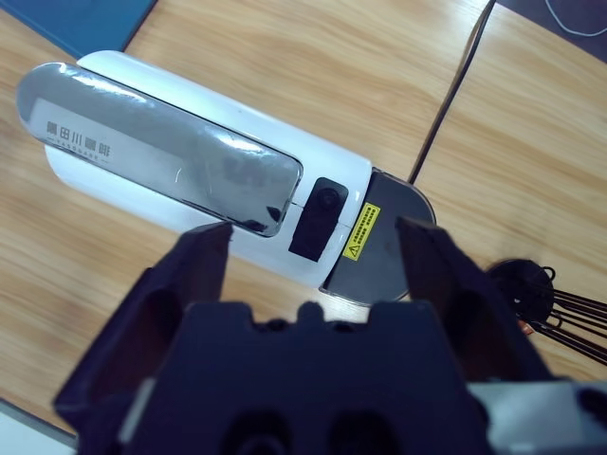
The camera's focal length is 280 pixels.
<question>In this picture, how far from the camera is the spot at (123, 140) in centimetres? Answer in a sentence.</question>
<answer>I'd estimate 15.7 centimetres.</answer>
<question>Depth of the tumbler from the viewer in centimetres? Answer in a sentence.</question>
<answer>This image doesn't seem to have a tumbler in it.</answer>
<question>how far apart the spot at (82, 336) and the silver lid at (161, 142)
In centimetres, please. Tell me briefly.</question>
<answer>38.2 centimetres or so.</answer>
